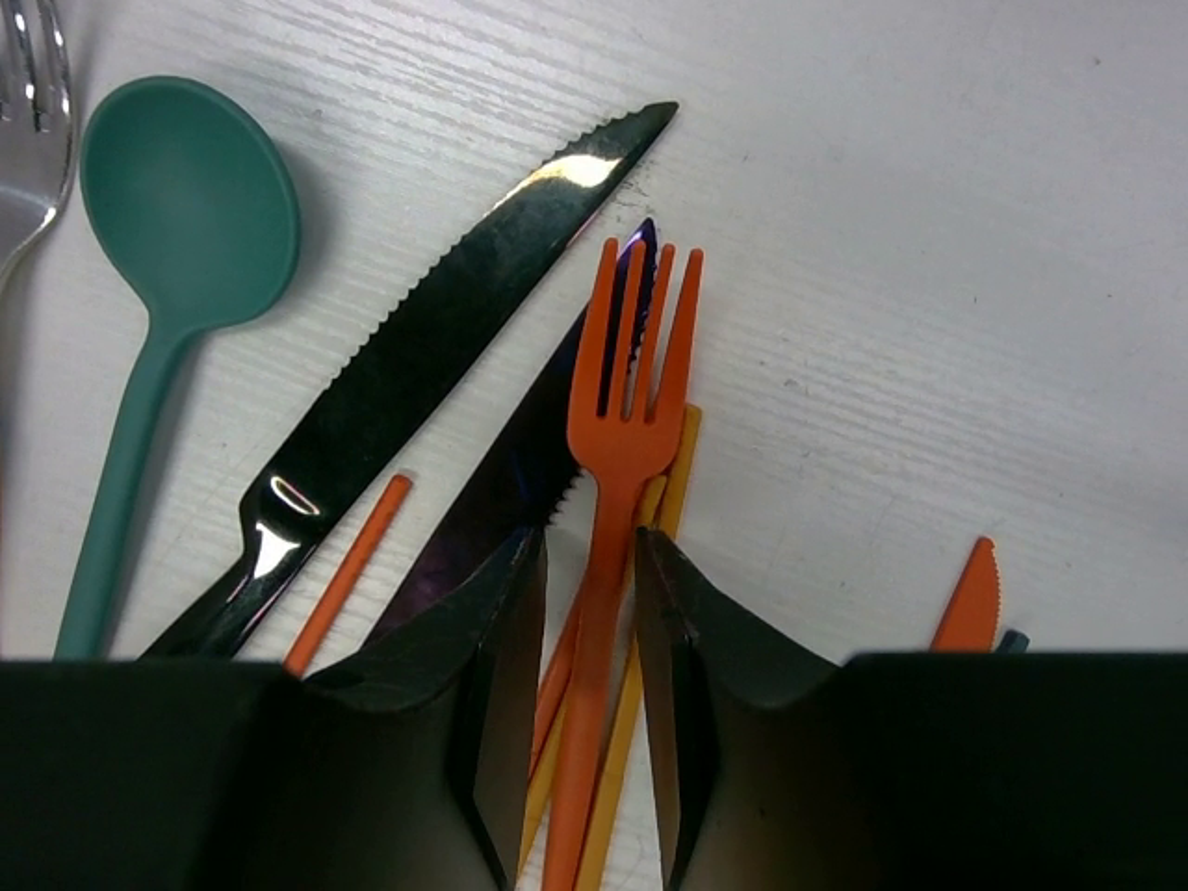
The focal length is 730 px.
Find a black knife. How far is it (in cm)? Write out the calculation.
Pixel: (427, 355)
Opposite edges: (366, 344), (439, 404)
Apparent size = sqrt((439 - 366)^2 + (404 - 344)^2) = 94 px
Real size: about 1.9 cm
Distance from the camera = focal length * real size / apparent size = 730 * 1.9 / 94 = 14.8 cm
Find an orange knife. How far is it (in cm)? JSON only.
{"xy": [969, 596], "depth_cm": 16.1}
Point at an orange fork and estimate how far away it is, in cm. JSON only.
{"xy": [622, 453], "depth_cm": 14.8}
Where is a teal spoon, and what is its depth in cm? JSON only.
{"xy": [177, 205], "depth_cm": 12.9}
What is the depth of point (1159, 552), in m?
0.161
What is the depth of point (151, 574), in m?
0.157
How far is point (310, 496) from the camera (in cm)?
15.2
